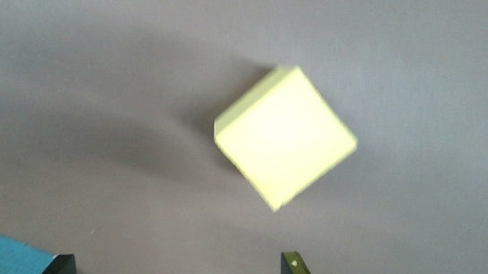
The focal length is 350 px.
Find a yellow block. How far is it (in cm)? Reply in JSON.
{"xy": [281, 134], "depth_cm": 21.0}
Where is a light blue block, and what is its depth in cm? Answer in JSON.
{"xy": [1, 269], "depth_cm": 24.4}
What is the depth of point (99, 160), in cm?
26.8
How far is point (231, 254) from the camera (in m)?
0.281
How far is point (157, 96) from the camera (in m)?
0.258
